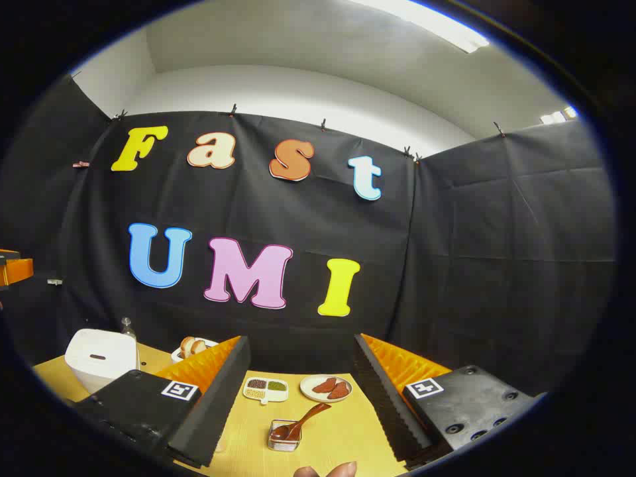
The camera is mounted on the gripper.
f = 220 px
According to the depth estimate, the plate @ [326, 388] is 59.7 cm from the camera.
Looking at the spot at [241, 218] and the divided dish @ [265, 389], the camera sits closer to the divided dish @ [265, 389].
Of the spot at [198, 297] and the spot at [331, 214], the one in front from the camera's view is the spot at [198, 297].
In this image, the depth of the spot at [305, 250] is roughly 93.5 cm.
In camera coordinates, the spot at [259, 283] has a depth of 86.2 cm.
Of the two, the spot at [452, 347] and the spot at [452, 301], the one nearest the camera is the spot at [452, 347].
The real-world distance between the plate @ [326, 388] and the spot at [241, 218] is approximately 86.1 cm.
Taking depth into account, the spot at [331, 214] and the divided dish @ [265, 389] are 89.2 cm apart.
